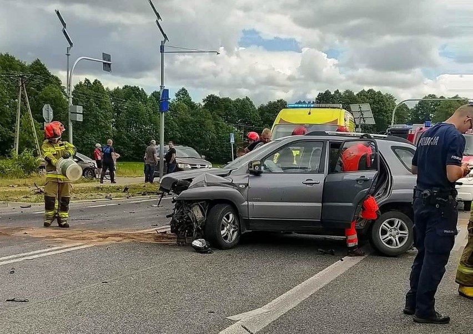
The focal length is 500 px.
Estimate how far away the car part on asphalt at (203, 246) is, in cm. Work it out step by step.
Edge pixels: (191, 245), (210, 245)
Real size ~ 26.6 cm
Size in the image = 210 - 191 = 19 px
Distance from the camera = focal length * real size / size in the image = 500 * 26.6 / 19 = 700.0 cm
